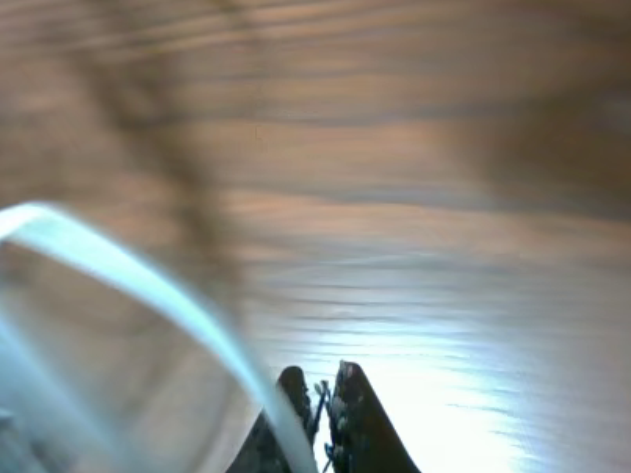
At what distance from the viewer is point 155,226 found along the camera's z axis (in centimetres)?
20.4

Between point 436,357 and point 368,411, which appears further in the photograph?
point 436,357

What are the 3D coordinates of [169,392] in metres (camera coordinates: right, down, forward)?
(-0.060, 0.065, 0.211)

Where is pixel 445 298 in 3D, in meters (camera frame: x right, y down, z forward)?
(0.042, 0.020, 0.163)

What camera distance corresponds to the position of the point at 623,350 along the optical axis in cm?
14.5

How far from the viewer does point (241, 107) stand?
0.18 metres

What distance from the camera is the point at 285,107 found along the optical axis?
0.18m

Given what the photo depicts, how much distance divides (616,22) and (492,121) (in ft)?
0.13

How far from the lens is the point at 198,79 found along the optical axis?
0.621 ft

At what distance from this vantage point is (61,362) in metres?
0.23

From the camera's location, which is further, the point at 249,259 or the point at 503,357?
the point at 249,259

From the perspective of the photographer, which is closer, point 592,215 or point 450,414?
point 592,215

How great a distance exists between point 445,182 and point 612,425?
86mm

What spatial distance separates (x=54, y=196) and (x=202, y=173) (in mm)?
80

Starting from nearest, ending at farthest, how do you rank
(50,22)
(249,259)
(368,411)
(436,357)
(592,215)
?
1. (368,411)
2. (592,215)
3. (436,357)
4. (249,259)
5. (50,22)

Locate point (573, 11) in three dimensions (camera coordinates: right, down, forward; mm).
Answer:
(72, -63, 140)

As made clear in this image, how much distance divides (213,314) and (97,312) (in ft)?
0.20

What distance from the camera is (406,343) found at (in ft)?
0.56

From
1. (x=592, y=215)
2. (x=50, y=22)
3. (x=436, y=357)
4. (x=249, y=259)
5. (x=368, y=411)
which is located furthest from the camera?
(x=50, y=22)

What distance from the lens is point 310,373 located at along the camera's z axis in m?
0.18

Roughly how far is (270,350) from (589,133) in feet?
0.42

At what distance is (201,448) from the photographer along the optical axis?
20.8cm

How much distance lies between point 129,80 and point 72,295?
0.10 m
